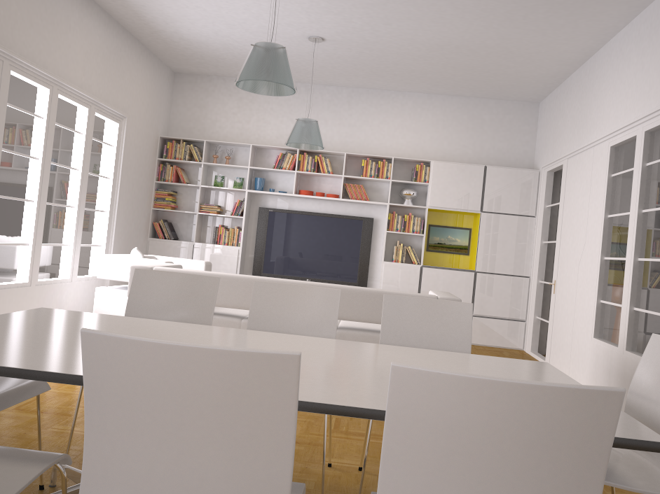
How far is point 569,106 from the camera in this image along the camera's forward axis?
7377 mm

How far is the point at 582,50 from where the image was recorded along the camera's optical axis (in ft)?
21.4

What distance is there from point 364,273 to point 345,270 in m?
0.28

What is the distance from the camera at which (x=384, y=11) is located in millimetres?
6034

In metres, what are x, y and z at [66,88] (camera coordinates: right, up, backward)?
(-2.62, 1.58, -6.18)

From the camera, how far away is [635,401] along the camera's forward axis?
7.96ft

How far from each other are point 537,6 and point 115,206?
522 cm

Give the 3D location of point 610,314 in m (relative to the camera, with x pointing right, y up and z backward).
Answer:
(2.56, -0.62, -5.65)

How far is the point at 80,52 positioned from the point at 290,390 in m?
6.10

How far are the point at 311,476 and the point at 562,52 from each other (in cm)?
549

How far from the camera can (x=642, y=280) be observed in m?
5.04

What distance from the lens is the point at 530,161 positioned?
885 cm

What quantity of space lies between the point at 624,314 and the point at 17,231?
5417 millimetres

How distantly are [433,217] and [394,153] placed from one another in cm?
108

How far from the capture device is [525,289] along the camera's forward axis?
846 centimetres

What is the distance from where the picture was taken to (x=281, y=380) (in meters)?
1.31

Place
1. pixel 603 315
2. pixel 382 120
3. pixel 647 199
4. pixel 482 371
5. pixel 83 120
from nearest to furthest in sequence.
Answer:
pixel 482 371, pixel 647 199, pixel 603 315, pixel 83 120, pixel 382 120

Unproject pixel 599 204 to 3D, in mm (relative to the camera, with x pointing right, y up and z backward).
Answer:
(2650, 417, -6066)

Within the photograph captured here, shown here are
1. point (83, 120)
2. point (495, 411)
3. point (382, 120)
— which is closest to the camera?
point (495, 411)

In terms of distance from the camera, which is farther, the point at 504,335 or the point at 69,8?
the point at 504,335

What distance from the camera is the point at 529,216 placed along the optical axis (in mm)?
8482

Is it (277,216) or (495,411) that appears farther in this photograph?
(277,216)

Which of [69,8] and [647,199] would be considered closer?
[647,199]
